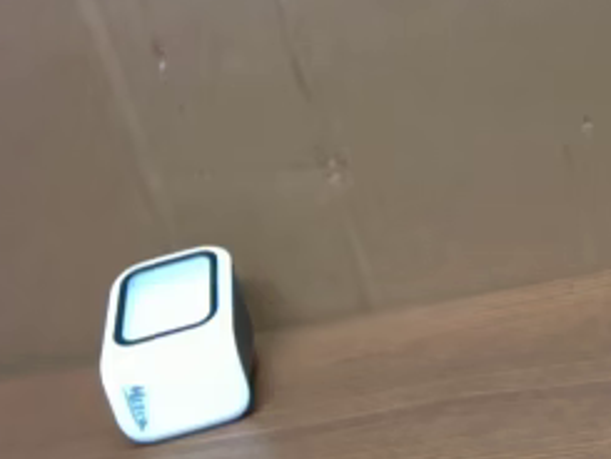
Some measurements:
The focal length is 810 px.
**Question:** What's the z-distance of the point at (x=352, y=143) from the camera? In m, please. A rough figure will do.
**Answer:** about 0.61 metres

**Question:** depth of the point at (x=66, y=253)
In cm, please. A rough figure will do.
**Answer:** about 72 centimetres

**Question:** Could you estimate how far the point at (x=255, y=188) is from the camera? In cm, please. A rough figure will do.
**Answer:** about 65 centimetres

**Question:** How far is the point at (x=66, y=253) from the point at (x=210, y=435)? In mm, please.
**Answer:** about 243 millimetres

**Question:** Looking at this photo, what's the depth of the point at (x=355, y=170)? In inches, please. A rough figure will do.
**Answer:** about 24 inches

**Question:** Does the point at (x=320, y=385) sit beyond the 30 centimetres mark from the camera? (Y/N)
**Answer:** Y

